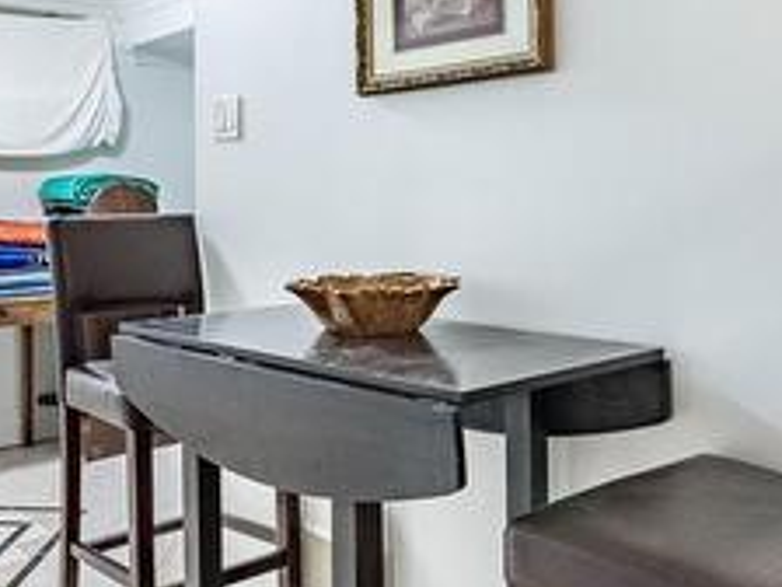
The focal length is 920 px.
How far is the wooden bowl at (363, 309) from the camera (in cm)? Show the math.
Endpoints: (285, 289), (458, 289)
Physical span: about 30.0 cm
Span in pixels = 458 - 285 = 173 px
Depth = focal length * physical span / span in pixels = 920 * 30.0 / 173 = 159.5 cm
